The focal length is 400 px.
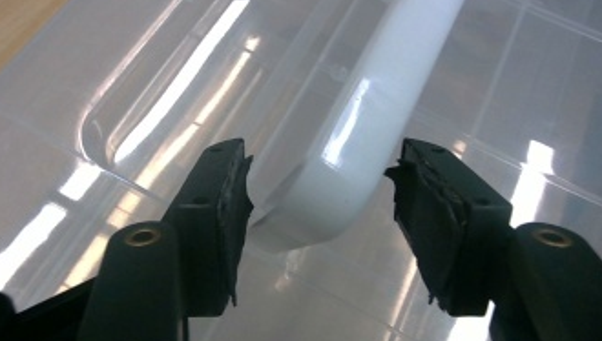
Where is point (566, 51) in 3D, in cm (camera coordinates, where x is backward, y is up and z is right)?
(-37.3, 11.0, 24.7)

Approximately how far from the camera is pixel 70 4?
0.336m

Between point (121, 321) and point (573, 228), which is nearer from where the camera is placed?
point (121, 321)

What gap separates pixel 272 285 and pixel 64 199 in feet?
0.525

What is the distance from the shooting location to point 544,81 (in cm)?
35.8

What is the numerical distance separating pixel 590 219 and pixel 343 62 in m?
0.234

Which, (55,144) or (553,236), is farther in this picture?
(55,144)

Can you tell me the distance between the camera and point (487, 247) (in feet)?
0.256

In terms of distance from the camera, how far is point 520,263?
0.069 metres

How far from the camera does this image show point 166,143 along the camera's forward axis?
0.300 m

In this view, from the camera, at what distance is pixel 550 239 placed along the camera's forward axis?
0.073m

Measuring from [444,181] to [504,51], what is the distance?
33.3 cm

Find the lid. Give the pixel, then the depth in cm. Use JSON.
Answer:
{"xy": [90, 75], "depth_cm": 31.4}

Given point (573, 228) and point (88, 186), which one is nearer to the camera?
point (88, 186)

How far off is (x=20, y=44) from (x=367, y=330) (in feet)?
1.147

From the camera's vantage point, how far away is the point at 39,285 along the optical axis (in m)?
0.257

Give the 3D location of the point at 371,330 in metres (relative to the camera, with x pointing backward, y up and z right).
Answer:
(-0.269, -0.110, 0.048)

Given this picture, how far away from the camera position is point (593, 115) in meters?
0.350
